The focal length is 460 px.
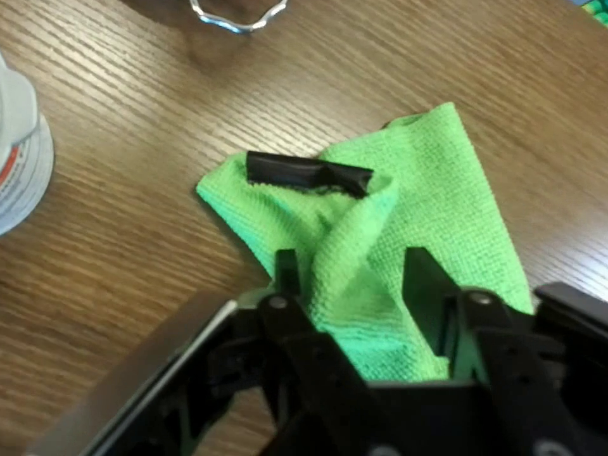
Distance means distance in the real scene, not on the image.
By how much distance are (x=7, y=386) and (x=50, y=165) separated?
79 millimetres

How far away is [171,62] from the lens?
0.182m

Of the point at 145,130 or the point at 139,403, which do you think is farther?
the point at 145,130

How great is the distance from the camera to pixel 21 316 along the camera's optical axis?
16.0cm

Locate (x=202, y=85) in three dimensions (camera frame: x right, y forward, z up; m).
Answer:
(-0.041, 0.186, 0.058)

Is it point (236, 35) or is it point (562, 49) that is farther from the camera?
point (562, 49)

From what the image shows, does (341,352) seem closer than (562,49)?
Yes

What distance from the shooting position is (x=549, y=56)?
0.241m

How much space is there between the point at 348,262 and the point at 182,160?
76 millimetres

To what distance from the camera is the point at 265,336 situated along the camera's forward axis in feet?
0.368

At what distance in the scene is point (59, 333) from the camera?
16.3 centimetres

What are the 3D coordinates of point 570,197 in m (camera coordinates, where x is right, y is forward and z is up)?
(0.132, 0.239, 0.015)

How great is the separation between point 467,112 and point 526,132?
1.35 inches

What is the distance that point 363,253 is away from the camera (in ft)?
0.586

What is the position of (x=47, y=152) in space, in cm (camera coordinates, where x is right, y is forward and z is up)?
(-8.7, 15.3, 2.5)

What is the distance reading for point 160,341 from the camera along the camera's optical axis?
0.343 ft

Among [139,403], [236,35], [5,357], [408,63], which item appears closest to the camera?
[139,403]

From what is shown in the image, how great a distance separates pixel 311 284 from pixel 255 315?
0.051 metres

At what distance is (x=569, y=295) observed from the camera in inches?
4.88

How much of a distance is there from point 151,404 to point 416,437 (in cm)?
4.9

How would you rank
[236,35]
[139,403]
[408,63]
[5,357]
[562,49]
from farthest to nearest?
[562,49] > [408,63] > [236,35] > [5,357] > [139,403]

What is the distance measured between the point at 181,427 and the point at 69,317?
102 mm

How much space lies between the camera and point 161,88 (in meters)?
0.181
